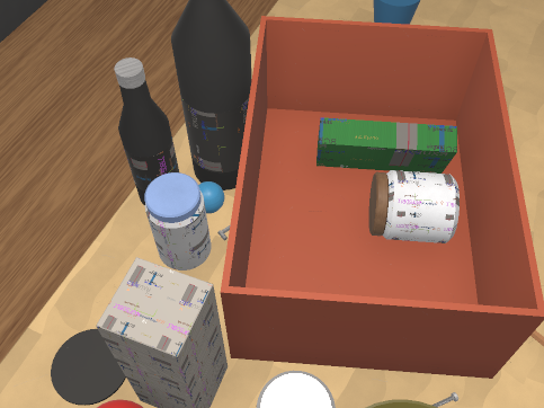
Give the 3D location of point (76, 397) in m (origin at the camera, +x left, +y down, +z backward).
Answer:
(0.216, 0.213, -0.679)

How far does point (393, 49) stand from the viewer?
80.9 cm

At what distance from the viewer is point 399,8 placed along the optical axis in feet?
3.15

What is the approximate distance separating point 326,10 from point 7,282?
1.25m

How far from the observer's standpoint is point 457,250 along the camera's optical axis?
78.3cm

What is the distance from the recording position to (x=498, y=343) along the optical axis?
60.9 centimetres

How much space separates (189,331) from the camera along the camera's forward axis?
19.91 inches

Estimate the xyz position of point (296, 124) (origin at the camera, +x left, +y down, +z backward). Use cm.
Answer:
(-3.7, -11.9, -90.7)

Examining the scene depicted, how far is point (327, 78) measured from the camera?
864mm

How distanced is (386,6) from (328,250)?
431mm

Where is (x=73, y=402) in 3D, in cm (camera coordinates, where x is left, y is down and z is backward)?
(21.8, 21.8, -67.5)

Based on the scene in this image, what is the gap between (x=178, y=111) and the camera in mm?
2145

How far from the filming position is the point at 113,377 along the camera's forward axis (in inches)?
27.22

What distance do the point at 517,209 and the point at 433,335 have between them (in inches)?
6.21

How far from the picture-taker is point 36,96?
2187mm

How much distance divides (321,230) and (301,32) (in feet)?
0.87

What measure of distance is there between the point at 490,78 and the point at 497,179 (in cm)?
13.8

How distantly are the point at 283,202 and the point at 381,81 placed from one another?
224 mm
